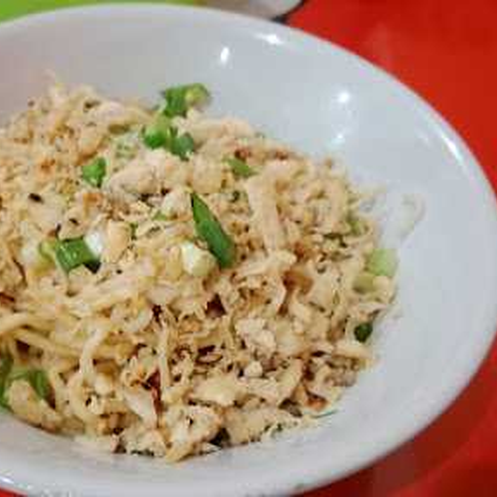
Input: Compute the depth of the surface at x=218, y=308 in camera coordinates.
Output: 29.8 cm
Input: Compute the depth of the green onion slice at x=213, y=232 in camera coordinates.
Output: 29.8 cm
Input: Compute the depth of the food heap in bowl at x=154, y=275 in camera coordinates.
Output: 29.2 cm
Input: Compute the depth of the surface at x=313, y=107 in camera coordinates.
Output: 35.7 cm
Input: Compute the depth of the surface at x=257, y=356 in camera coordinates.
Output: 29.4 cm
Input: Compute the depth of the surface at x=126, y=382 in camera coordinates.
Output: 28.7 cm
